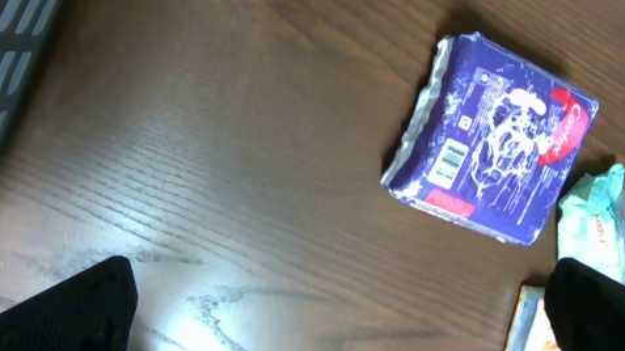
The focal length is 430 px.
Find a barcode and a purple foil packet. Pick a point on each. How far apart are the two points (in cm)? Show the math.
Barcode: at (447, 165), depth ≈ 29.6 cm
Purple foil packet: at (502, 118), depth ≈ 30.0 cm
Difference in the image plane ≈ 5.2 cm
Depth difference = 30.0 - 29.6 = 0.4 cm
Straight-line distance = sqrt(difference in the image plane^2 + depth difference^2) = sqrt(5.2^2 + 0.4^2) = 5.2 cm
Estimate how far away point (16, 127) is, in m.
0.280
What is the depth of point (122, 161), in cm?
29.9
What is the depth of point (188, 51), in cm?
29.9
